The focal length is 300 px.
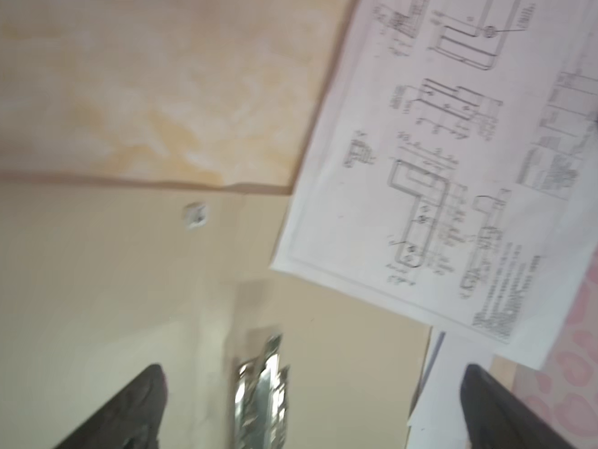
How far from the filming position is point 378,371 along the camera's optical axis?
0.313 metres

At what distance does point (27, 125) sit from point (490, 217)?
0.859ft

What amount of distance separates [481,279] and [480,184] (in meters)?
0.064

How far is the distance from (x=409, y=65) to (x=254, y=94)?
114 millimetres

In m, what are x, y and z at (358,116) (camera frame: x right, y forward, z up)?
(0.043, 0.214, 0.073)

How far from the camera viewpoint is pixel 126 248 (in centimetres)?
15.4

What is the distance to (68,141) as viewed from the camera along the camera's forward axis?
0.135 m

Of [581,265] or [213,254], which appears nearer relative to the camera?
[213,254]

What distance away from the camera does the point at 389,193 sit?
21.6 centimetres

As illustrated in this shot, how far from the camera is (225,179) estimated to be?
0.586 ft

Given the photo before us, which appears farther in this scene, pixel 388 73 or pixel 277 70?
pixel 388 73

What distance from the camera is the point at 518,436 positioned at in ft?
0.226

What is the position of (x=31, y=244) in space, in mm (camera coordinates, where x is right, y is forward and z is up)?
(-112, 134, -7)

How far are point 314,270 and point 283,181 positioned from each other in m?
0.067

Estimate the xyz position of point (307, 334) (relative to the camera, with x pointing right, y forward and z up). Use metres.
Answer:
(0.007, 0.239, -0.078)

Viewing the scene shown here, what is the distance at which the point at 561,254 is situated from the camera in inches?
8.21

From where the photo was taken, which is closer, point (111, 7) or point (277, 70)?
point (111, 7)

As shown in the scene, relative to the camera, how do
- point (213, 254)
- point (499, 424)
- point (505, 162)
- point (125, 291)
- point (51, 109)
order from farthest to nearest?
point (505, 162) > point (213, 254) > point (125, 291) > point (51, 109) > point (499, 424)

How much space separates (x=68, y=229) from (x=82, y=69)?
0.214 ft

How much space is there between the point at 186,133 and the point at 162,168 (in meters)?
0.021

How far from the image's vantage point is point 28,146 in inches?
5.03

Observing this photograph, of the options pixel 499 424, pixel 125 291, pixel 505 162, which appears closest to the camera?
pixel 499 424

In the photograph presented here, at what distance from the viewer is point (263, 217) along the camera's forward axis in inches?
7.73
